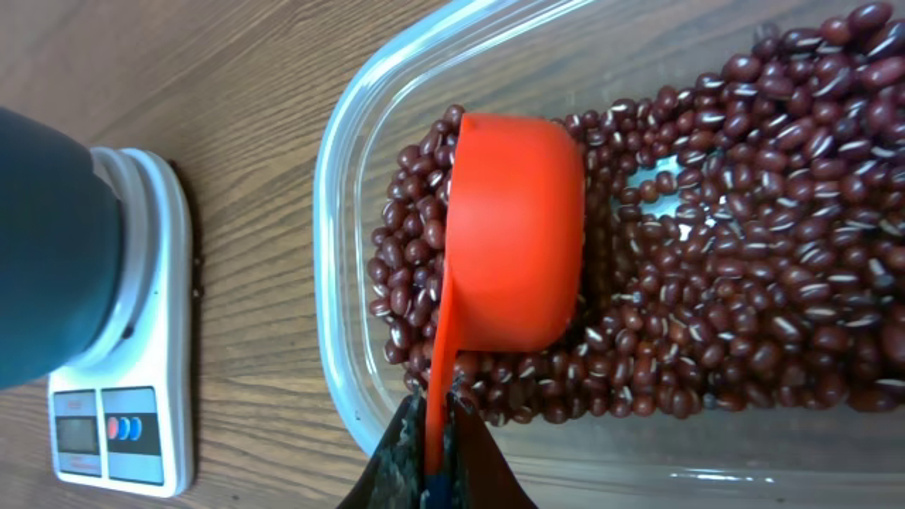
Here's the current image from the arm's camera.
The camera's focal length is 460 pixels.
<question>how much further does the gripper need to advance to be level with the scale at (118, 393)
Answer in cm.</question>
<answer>14.6</answer>
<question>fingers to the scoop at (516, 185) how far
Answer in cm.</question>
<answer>5.1</answer>
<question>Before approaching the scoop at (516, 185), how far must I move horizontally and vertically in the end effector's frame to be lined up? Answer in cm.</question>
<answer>right by 1.4, then up by 4.3</answer>
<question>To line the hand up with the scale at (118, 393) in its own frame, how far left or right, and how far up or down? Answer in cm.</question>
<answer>left by 20.6, then down by 12.6</answer>
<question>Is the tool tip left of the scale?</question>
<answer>No.</answer>
